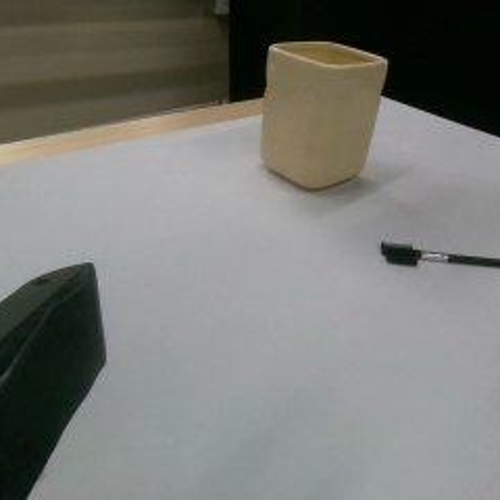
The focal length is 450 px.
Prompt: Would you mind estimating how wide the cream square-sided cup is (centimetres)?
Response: around 10 centimetres

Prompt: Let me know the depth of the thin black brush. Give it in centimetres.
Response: around 34 centimetres

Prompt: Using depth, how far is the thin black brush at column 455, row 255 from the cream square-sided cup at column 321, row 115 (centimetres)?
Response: around 15 centimetres

